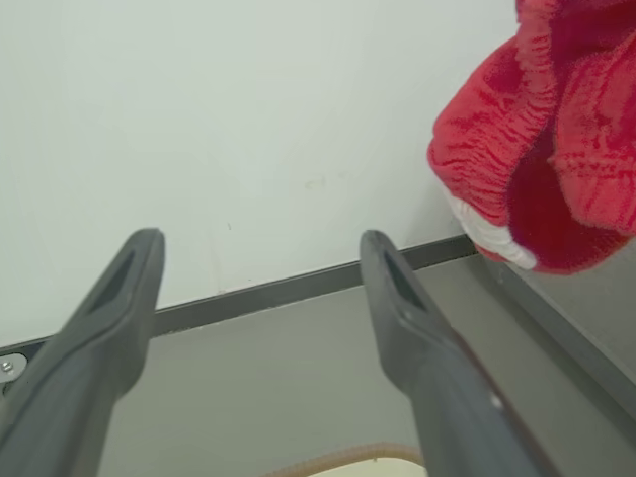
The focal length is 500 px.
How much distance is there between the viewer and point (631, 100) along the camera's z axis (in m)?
0.132

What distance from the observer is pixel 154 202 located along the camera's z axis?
628mm

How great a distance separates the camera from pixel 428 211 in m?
0.818

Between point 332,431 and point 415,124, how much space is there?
43.4 centimetres

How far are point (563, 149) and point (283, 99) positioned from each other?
20.01 inches

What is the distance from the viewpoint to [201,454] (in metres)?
0.605

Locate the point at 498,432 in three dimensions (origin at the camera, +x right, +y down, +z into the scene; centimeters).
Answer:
(2.8, 3.0, 8.1)

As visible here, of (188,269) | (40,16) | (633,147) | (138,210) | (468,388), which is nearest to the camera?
(468,388)

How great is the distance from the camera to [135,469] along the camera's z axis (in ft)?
1.914

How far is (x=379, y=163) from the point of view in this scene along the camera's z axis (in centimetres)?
73.0

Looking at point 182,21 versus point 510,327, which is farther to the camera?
point 510,327

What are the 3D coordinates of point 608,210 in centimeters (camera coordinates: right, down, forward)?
(7.9, -0.8, 14.2)

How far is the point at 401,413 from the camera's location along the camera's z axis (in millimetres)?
662

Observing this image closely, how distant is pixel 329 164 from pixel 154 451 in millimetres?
446

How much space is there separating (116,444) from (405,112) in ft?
1.931

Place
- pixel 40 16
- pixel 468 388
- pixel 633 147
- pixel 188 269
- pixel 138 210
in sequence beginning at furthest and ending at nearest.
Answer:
pixel 188 269 → pixel 138 210 → pixel 40 16 → pixel 633 147 → pixel 468 388

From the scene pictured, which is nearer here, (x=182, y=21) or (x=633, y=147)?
(x=633, y=147)

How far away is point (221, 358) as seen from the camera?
726mm

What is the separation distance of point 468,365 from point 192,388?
65.0 cm

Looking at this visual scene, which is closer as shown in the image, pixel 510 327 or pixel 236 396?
pixel 236 396

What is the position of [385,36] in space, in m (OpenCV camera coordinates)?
(0.084, -0.254, 0.624)

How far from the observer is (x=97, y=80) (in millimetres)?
521

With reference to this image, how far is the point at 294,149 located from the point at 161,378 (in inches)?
14.89
